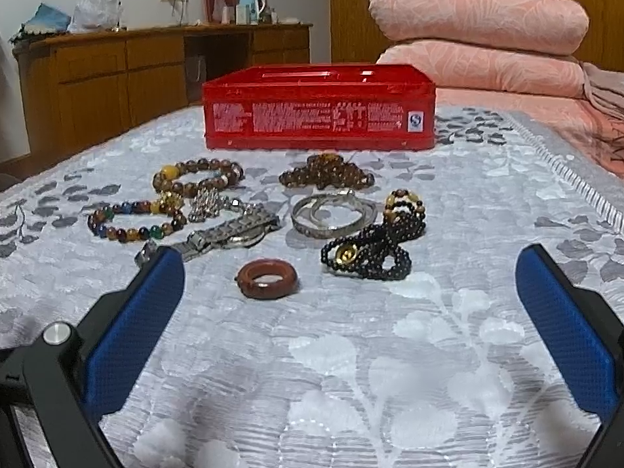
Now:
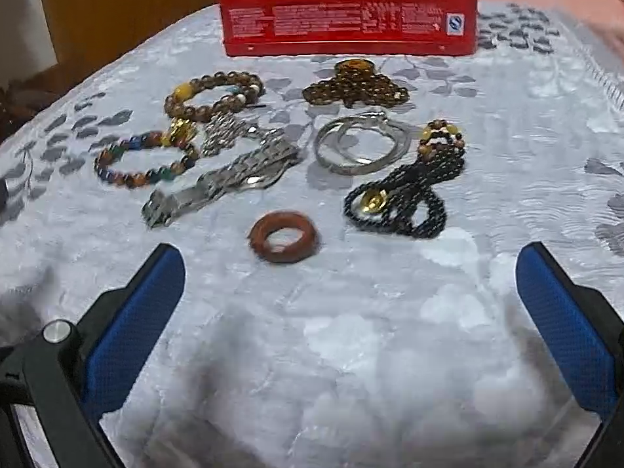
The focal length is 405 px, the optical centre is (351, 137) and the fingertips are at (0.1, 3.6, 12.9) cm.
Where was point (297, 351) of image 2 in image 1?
[282, 362]
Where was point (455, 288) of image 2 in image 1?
[423, 313]
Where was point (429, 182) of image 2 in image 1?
[395, 241]
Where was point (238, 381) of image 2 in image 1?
[228, 388]
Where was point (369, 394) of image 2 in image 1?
[351, 392]
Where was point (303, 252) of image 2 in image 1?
[285, 290]
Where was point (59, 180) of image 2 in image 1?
[51, 231]
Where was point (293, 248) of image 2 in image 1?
[277, 286]
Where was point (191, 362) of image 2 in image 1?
[182, 373]
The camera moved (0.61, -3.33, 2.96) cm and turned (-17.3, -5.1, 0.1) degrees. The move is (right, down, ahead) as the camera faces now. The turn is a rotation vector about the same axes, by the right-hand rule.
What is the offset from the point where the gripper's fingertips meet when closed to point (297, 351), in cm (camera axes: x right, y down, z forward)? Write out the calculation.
Match in image 1: (282, 362)
Lens distortion: significant, but it mostly cancels in the depth
Corrected for the turn = (282, 362) rotated by (17.3, 5.1, -0.1) degrees = (324, 220)
Shift in y = 220 - 351 = -131 px
Pixels from centre = 220 - 137 = 83 px
Depth = (focal length * move down - pixels from centre * move ahead) / shift = (405 * (-3.33) - 83 * 2.96) / (-131) = (-1348.65 - 245.68) / (-131) = -1594.33 / (-131) = 12.2 cm
Right of the camera: about -1.8 cm
Down from the camera: about 7.2 cm
From the fingertips = (right, down, depth) - fingertips = (-1.8, 7.2, 12.2) - (0.1, 3.6, 12.9) = (-1.9, 3.6, -0.7) cm
Would closing now pinch that exact spot? no
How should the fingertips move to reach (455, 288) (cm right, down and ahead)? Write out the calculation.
Match in image 1: (423, 313)
Lens distortion: significant, but it mostly cancels in the depth
Corrected for the turn = (423, 313) rotated by (17.3, 5.1, -0.1) degrees = (454, 183)
Shift in y = 183 - 288 = -105 px
Pixels from centre = 183 - 137 = 46 px
Depth = (focal length * move down - pixels from centre * move ahead) / shift = (405 * (-3.33) - 46 * 2.96) / (-105) = (-1348.65 - 136.16) / (-105) = -1484.81 / (-105) = 14.1 cm
Right of the camera: about 3.9 cm
Down from the camera: about 5.7 cm
From the fingertips = (right, down, depth) - fingertips = (3.9, 5.7, 14.1) - (0.1, 3.6, 12.9) = (3.8, 2.1, 1.2) cm
Would closing now pinch that exact spot? no
